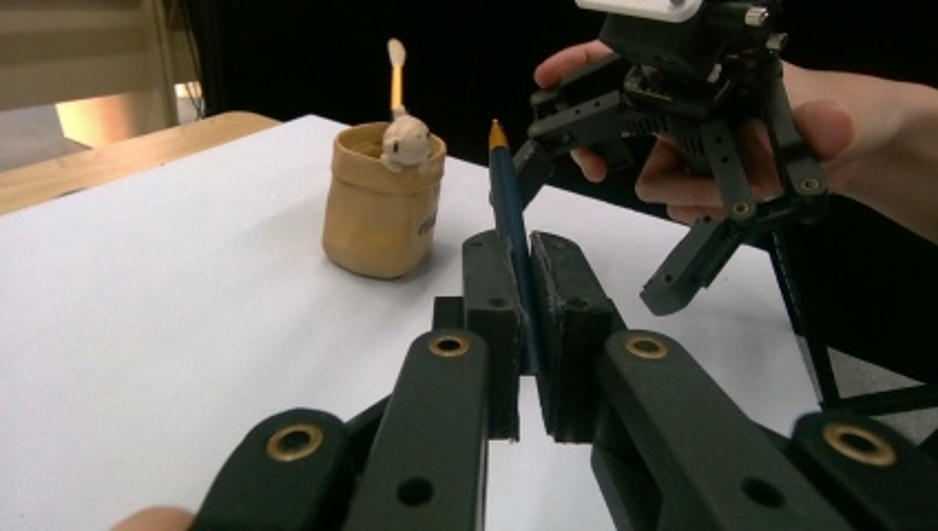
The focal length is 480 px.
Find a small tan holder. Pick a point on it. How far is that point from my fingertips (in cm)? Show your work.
Where the fingertips would meet: pixel (509, 297), depth ≈ 11.4 cm
Small tan holder: pixel (381, 202), depth ≈ 28.1 cm
Ahead = object depth - fingertip depth = 28.1 - 11.4 = 16.7 cm
Right of the fingertips ≈ -6.1 cm
Down from the fingertips ≈ -4.4 cm
Straight-line distance = √(ahead² + right² + down²) = √(16.7² + (-6.1)² + (-4.4)²) = 18.3 cm
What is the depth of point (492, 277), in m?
0.088
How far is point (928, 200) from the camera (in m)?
0.239
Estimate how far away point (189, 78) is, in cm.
165.9
